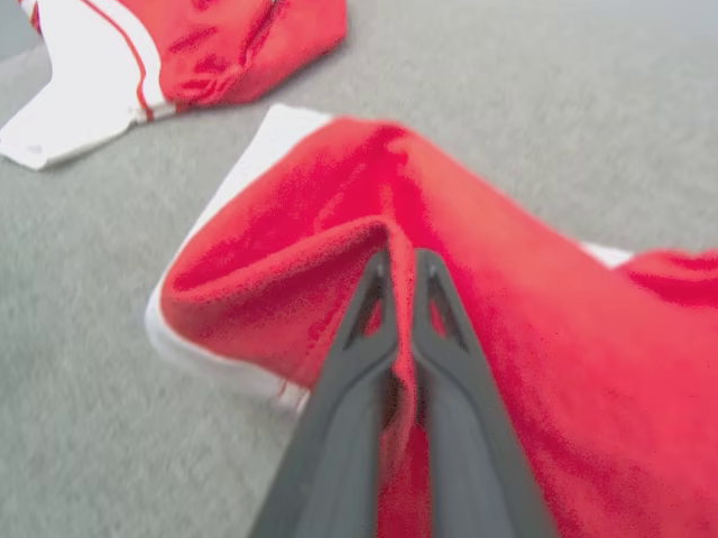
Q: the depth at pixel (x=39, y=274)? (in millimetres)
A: Around 221 millimetres
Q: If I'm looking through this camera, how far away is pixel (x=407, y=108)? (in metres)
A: Around 0.257 metres
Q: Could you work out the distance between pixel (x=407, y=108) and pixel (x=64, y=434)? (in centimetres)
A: Around 18.7 centimetres
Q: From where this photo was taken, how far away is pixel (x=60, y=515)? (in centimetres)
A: Around 15.6 centimetres
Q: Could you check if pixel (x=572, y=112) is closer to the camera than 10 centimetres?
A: No
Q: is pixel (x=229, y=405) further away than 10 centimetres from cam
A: Yes
